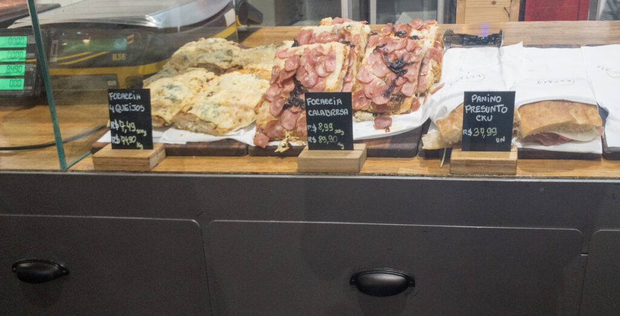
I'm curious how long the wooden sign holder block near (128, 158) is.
112 mm
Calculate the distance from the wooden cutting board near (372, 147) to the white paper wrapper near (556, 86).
282 mm
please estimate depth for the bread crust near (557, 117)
1005 mm
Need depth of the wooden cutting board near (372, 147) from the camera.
1088 mm
